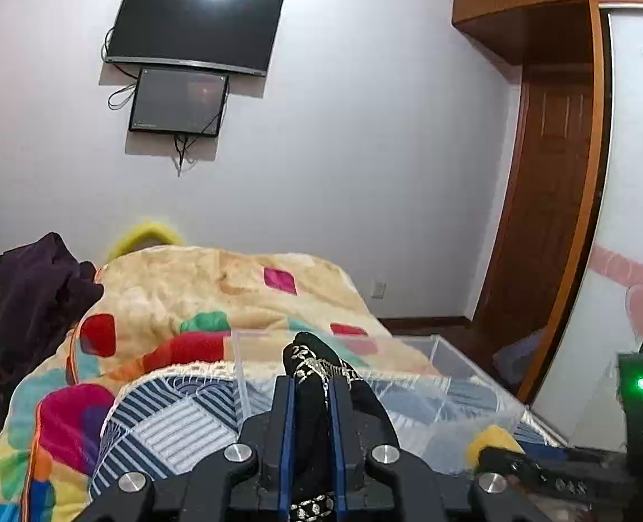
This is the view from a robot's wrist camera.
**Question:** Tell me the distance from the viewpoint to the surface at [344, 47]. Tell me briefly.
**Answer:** I'd say 151 cm.

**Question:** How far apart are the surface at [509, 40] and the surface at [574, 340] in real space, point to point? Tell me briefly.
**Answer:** ~180 cm

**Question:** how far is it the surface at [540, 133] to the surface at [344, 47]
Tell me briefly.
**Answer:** Straight line: 136 cm.

